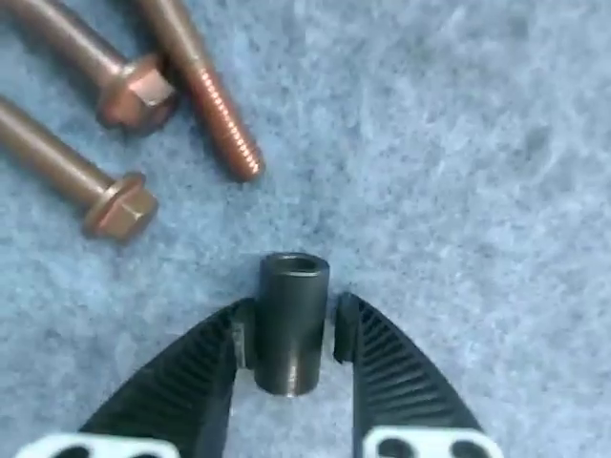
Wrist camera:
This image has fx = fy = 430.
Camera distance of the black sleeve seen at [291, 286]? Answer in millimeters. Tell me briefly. Approximately 103 mm.
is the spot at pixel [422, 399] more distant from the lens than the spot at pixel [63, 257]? nope
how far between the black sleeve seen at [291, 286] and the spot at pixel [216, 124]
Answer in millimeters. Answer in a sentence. I get 42 mm.
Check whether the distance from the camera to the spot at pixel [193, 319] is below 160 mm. yep
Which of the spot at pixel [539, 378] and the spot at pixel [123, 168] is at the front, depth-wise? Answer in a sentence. The spot at pixel [123, 168] is nearer the lens.
